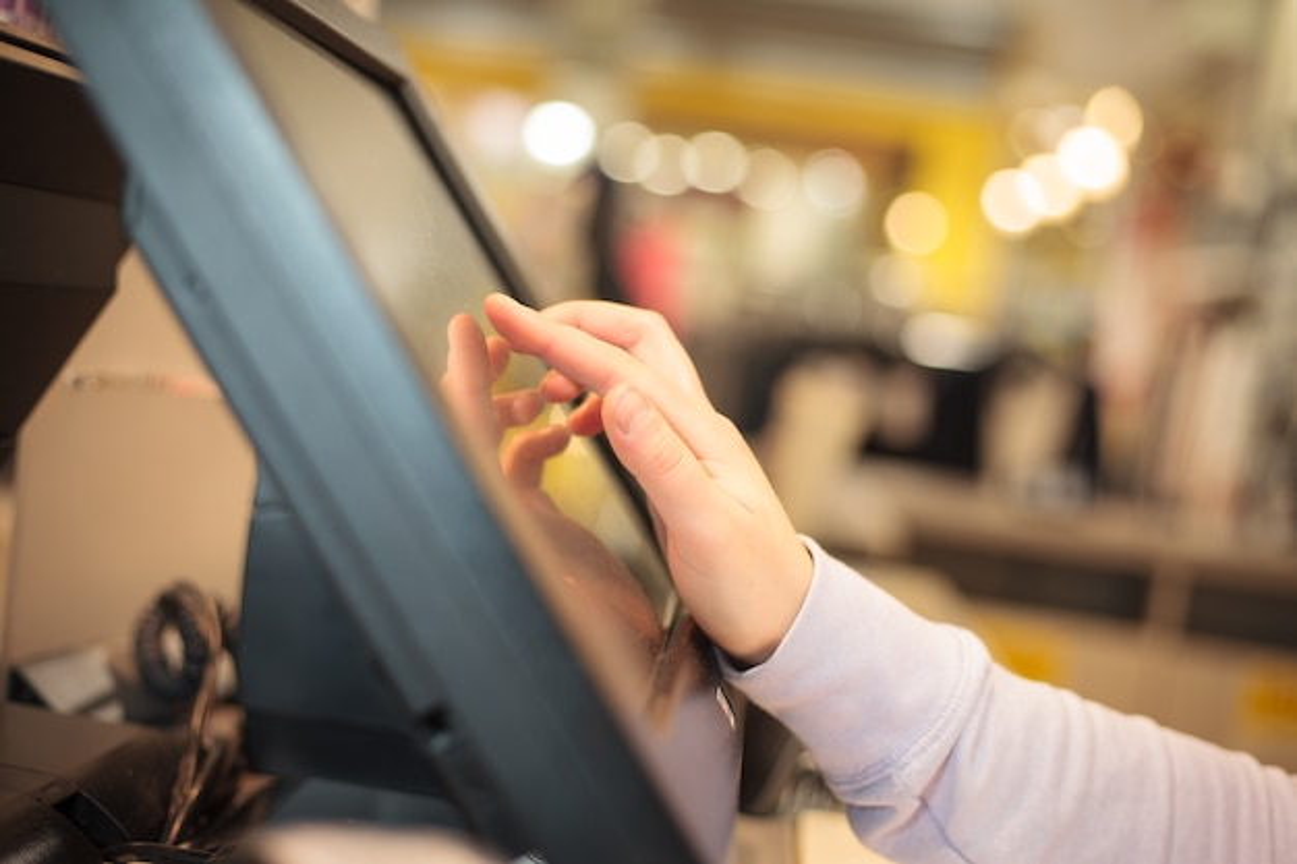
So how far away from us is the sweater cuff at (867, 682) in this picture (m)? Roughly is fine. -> The depth is 0.69 m.
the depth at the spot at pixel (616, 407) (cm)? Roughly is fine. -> Around 62 cm.
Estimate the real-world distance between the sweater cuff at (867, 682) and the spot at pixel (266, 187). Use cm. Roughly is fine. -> 31 cm
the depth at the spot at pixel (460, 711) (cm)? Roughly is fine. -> Looks like 50 cm.
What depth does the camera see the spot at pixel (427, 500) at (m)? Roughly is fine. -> It's 0.50 m away.
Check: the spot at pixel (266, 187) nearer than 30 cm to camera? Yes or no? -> No
